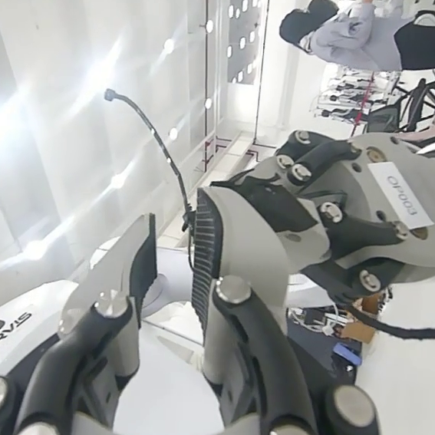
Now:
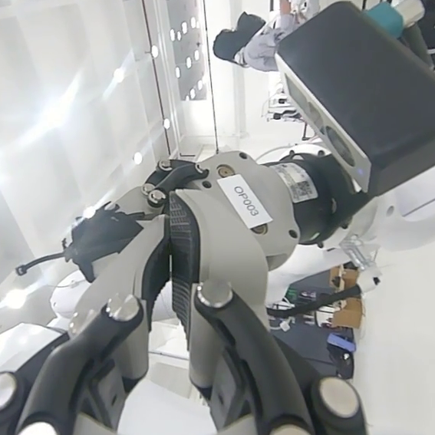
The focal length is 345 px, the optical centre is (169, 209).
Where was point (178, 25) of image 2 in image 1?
[238, 2]
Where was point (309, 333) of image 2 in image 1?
[317, 339]
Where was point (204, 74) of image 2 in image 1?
[256, 57]
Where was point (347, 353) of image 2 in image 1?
[351, 365]
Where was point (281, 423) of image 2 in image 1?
on the gripper
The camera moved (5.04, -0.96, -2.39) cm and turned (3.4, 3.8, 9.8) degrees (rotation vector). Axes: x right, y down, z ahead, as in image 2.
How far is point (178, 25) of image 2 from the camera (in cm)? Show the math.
Match in image 1: (238, 2)
Lens distortion: small
Corrected for the turn = (238, 2) rotated by (-3.4, -3.8, -9.8) degrees = (180, 24)
Disparity in x = 180 - 178 = 2 px, too small to triangulate
Estimated depth: about 613.7 cm
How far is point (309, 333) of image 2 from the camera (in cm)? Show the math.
Match in image 1: (317, 339)
Lens distortion: small
Corrected for the turn = (317, 339) rotated by (-3.4, -3.8, -9.8) degrees = (315, 334)
Disparity in x = 315 - 309 = 6 px, too small to triangulate
Estimated depth: about 427.6 cm
